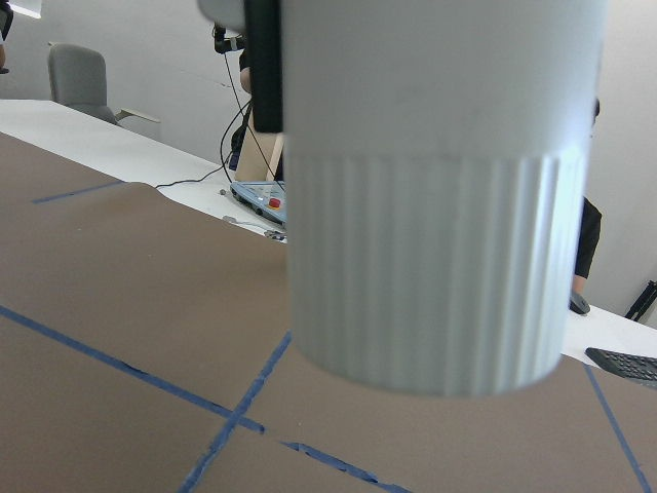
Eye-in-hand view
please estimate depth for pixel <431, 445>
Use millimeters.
Approximately 440 mm.
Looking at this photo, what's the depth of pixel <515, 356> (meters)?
Estimated at 0.085 m.
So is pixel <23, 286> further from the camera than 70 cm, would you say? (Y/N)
N
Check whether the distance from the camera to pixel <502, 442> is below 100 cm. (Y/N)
Y
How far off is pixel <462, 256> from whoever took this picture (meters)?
The camera is 0.079 m from pixel <462, 256>.
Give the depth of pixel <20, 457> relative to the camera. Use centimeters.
The camera is 30.2 cm from pixel <20, 457>.
